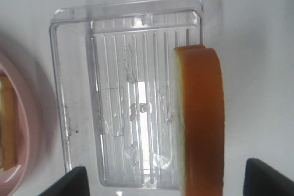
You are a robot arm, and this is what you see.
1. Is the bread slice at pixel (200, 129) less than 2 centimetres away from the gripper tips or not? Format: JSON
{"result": false}
